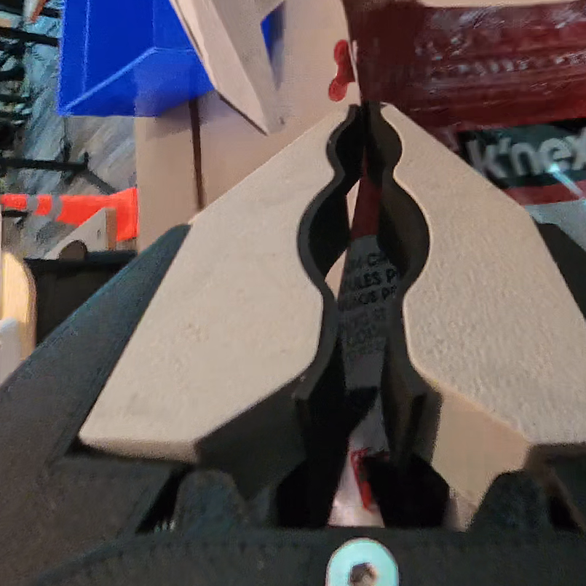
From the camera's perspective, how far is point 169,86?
0.54 meters

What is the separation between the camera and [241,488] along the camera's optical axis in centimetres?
7.6

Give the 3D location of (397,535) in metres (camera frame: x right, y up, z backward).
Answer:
(0.010, -0.020, -0.057)

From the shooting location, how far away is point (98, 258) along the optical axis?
1.62m

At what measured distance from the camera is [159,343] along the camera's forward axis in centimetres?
8.1

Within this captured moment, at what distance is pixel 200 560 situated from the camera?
5.8 centimetres

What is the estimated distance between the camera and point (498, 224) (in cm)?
9.1

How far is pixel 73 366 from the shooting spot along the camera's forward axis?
79 mm

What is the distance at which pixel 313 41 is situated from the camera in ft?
1.40

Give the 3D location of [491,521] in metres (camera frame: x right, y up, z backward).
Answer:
(0.020, -0.021, -0.060)

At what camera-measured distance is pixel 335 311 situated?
8.1 centimetres
